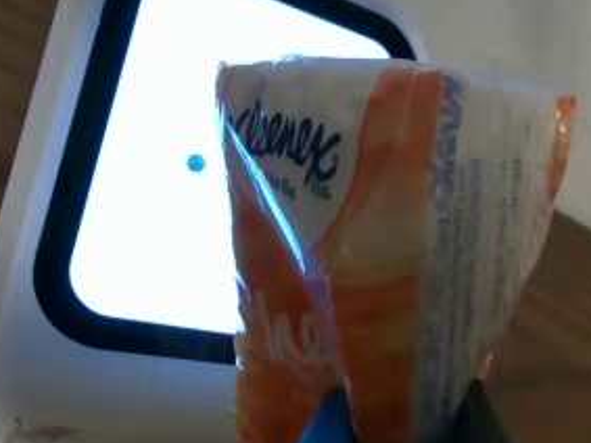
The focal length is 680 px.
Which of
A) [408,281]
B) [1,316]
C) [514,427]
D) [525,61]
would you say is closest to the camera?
[408,281]

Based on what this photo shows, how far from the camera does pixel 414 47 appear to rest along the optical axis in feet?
0.571

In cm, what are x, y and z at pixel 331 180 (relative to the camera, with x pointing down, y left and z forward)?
(-0.5, -0.4, 7.8)

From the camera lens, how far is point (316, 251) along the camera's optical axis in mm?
80

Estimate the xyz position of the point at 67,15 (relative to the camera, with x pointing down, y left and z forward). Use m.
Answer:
(-0.039, 0.042, 0.135)

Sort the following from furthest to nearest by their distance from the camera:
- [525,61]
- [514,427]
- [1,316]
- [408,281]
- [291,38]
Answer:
[514,427] > [525,61] > [291,38] > [1,316] > [408,281]

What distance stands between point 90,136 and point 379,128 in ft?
0.254

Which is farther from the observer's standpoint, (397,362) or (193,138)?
(193,138)

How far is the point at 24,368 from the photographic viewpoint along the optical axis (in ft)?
0.446

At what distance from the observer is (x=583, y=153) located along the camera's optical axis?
10.37 inches

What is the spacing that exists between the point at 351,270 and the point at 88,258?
0.074m

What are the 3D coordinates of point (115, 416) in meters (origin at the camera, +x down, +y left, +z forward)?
(0.040, 0.036, 0.146)

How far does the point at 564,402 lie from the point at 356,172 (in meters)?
0.241

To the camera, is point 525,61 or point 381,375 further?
point 525,61

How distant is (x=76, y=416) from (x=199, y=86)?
0.233 ft

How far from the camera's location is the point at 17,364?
0.444 ft

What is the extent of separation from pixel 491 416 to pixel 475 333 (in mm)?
11

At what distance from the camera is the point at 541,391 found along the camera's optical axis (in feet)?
0.888

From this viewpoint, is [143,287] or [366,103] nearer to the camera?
[366,103]

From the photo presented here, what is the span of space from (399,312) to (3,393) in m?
0.093

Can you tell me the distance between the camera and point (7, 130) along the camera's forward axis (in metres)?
0.207

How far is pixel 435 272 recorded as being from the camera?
0.074 metres

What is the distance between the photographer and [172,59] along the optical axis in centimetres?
14.2
